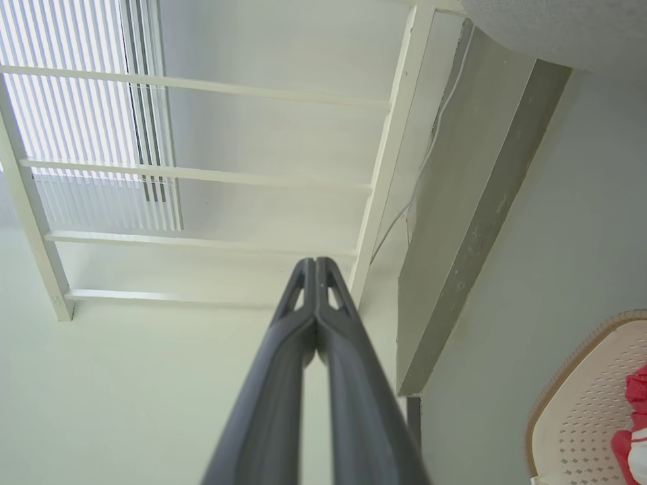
Q: Looking at this photo, is the spot at (510,393) or the laundry basket seen at (588,397) farther from where the picture was taken? Answer in a sentence.
A: Of the spot at (510,393) and the laundry basket seen at (588,397), the camera is farther from the spot at (510,393).
Q: Looking at this photo, is the spot at (422,382) or the spot at (38,49) farther from where the picture was taken? Answer in a sentence.
A: Of the spot at (422,382) and the spot at (38,49), the camera is farther from the spot at (422,382).
Q: Looking at this photo, is the spot at (503,353) or the spot at (23,366) farther from where the picture was taken? Answer in a sentence.
A: Of the spot at (503,353) and the spot at (23,366), the camera is farther from the spot at (23,366).
Q: Estimate the camera's range to the spot at (451,342). Answer in a sentence.
A: Seen from the camera, the spot at (451,342) lies at a depth of 87.2 cm.
